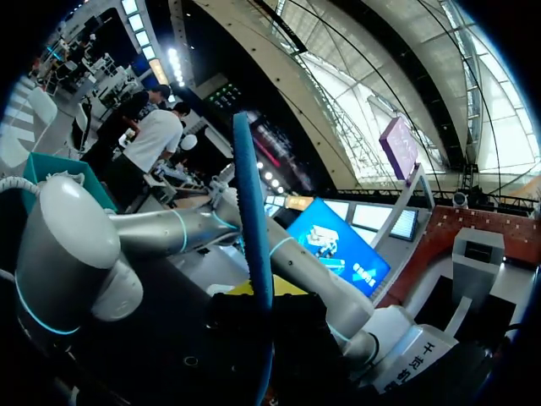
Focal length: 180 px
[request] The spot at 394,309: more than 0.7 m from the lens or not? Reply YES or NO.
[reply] NO
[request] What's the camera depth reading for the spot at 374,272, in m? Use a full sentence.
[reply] The spot at 374,272 has a depth from the camera of 1.39 m.
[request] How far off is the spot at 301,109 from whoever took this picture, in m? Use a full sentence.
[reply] The spot at 301,109 has a depth from the camera of 4.86 m.
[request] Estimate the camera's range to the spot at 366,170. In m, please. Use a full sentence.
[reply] The distance between the lens and the spot at 366,170 is 4.84 m.
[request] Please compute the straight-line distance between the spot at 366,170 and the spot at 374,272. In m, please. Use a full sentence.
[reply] The estimated distance from the spot at 374,272 to the spot at 366,170 is 4.35 m.
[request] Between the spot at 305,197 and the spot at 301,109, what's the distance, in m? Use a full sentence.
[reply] Taking depth into account, the spot at 305,197 and the spot at 301,109 are 3.04 m apart.
